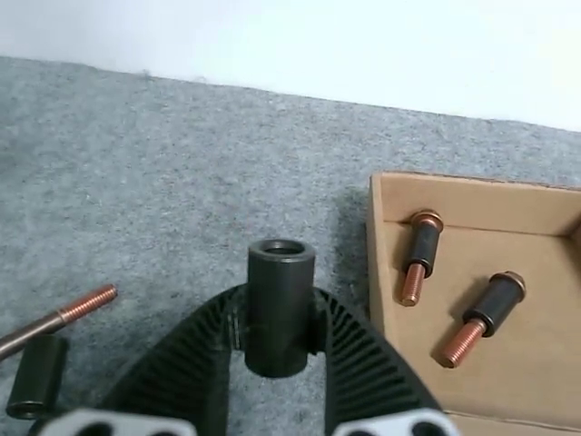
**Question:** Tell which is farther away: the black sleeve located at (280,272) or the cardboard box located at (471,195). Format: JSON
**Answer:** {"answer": "cardboard box"}

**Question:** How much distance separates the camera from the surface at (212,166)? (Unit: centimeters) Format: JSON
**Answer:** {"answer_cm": 32.8}

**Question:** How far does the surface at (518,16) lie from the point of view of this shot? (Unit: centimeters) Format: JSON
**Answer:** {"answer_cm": 35.5}

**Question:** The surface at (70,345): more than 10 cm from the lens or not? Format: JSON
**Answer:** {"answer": true}

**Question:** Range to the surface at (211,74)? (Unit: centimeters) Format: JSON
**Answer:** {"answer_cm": 43.5}

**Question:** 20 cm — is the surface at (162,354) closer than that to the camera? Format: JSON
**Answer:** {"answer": true}

